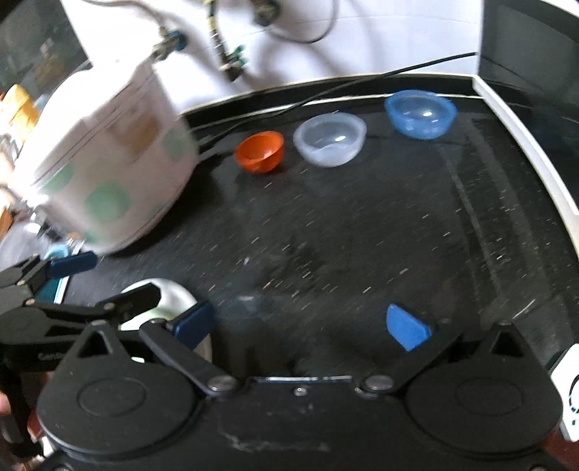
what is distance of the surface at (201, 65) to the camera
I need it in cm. 41.1 centimetres.
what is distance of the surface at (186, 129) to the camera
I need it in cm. 36.6 centimetres.
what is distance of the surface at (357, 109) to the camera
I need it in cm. 42.6 centimetres.
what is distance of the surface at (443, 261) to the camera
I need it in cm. 24.4 centimetres.
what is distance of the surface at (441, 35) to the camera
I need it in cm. 33.5 centimetres.
